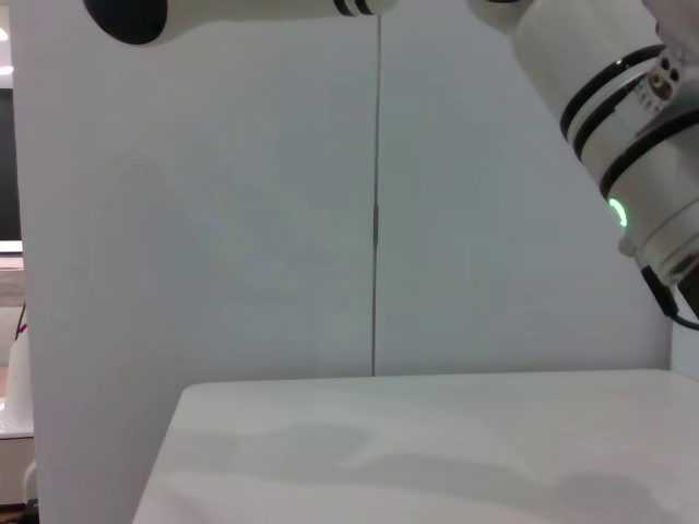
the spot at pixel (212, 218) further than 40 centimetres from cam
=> Yes.
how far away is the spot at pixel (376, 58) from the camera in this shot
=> Approx. 70.8 centimetres.
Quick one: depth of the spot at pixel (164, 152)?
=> Approx. 69.7 centimetres.
